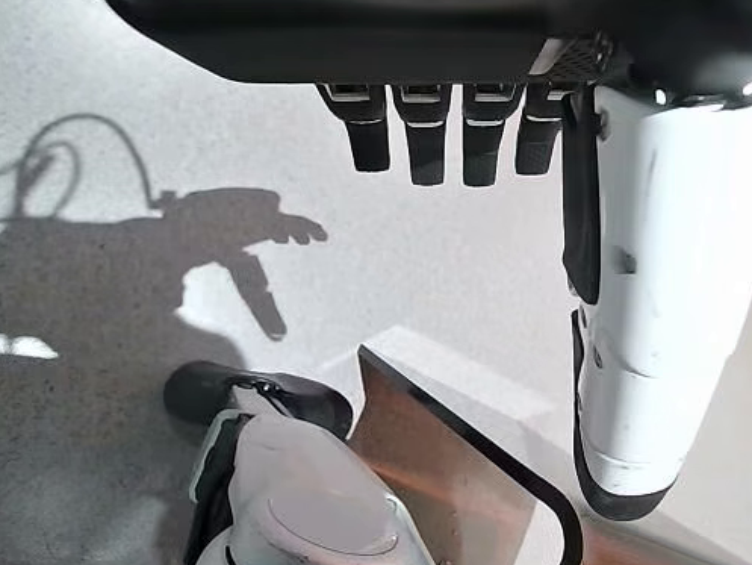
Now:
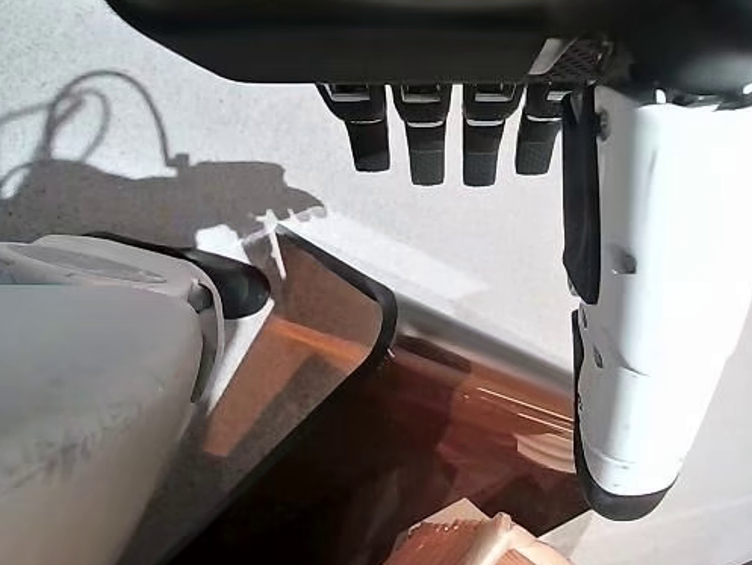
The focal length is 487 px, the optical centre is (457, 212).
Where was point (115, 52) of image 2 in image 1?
[228, 182]
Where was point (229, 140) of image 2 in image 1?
[322, 263]
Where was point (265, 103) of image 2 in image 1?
[356, 226]
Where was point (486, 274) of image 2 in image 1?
[552, 392]
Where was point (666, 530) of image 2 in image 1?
out of view
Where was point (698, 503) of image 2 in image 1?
out of view
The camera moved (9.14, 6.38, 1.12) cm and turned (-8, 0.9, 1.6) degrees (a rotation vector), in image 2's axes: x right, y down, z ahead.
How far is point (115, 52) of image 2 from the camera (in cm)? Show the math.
Same point in image 1: (228, 182)
Lens distortion: small
With the camera's turn undone = (228, 182) rotated by (8, -0.9, -1.6) degrees = (213, 119)
Parallax in x = 213 - 115 = 98 px
Pixels from centre = 213 - 457 = -244 px
Depth = (focal length * move right - pixels from centre * move ahead) / parallax = (487 * 9.14 - (-244) * 1.12) / 98 = (4451.18 - (-273.28)) / 98 = 4724.46 / 98 = 48.2 cm
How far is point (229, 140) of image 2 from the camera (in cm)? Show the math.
Same point in image 1: (322, 263)
Lens distortion: small
With the camera's turn undone = (322, 263) rotated by (8, -0.9, -1.6) degrees = (315, 199)
Parallax in x = 315 - 229 = 86 px
Pixels from centre = 315 - 457 = -142 px
Depth = (focal length * move right - pixels from centre * move ahead) / parallax = (487 * 9.14 - (-142) * 1.12) / 86 = (4451.18 - (-159.04)) / 86 = 4610.22 / 86 = 53.6 cm
